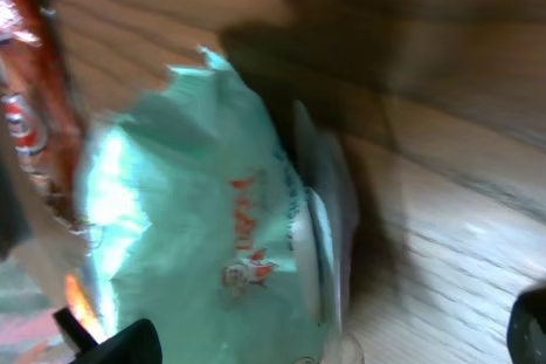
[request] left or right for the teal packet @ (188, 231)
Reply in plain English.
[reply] The teal packet @ (188, 231) is positioned to the gripper's left.
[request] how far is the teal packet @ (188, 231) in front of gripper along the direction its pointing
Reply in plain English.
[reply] For the fingertips to be even with the teal packet @ (188, 231), the arm must advance 0.014 meters.
